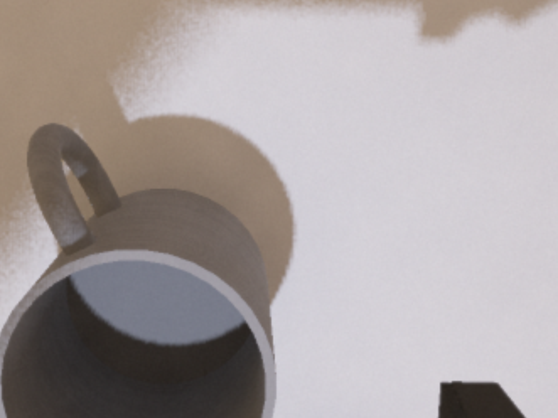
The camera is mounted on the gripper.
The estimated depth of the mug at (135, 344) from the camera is 32.0 cm.
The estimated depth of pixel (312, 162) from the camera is 31.2 cm.
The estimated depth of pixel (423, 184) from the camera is 31.5 cm.
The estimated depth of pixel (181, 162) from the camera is 31.0 cm.
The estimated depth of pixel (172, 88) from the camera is 30.4 cm.
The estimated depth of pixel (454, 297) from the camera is 32.5 cm.
